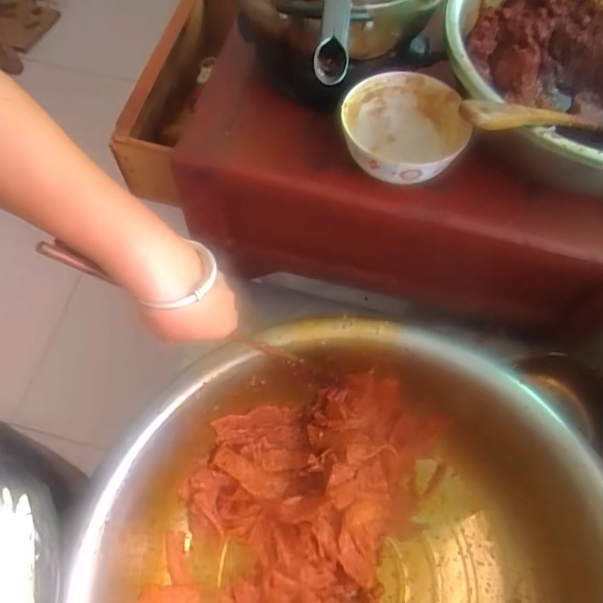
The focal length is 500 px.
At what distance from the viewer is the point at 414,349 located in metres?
0.57

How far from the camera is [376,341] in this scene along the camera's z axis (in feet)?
1.88

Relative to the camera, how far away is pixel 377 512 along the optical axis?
58.0cm

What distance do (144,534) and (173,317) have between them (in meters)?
0.32

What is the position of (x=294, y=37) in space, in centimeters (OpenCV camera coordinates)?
(-0.7, -25.6, 49.5)

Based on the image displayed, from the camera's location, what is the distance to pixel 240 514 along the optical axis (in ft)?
2.03

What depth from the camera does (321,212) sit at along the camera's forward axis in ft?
2.03

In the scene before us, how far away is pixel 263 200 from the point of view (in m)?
0.62

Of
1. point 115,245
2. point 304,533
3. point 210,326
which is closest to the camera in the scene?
point 115,245

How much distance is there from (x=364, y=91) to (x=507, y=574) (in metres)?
0.59

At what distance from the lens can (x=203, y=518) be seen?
61.5cm

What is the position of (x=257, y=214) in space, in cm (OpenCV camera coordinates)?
(-5.7, -11.3, 65.3)

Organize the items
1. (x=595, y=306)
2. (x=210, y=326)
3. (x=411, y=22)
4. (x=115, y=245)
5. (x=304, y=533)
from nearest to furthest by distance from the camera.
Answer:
(x=115, y=245) < (x=210, y=326) < (x=411, y=22) < (x=304, y=533) < (x=595, y=306)

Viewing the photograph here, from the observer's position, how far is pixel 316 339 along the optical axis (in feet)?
1.90

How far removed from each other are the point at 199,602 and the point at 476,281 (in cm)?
52.1

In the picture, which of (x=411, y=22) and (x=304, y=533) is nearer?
(x=411, y=22)

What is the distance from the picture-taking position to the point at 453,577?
0.61 m

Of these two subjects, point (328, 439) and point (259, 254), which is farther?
point (259, 254)

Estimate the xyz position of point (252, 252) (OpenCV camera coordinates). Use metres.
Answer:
(-0.072, -0.071, 0.731)

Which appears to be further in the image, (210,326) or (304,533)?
(304,533)

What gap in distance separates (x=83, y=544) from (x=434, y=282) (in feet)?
1.68

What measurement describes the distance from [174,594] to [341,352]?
345 mm

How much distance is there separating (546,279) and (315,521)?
39.5 cm
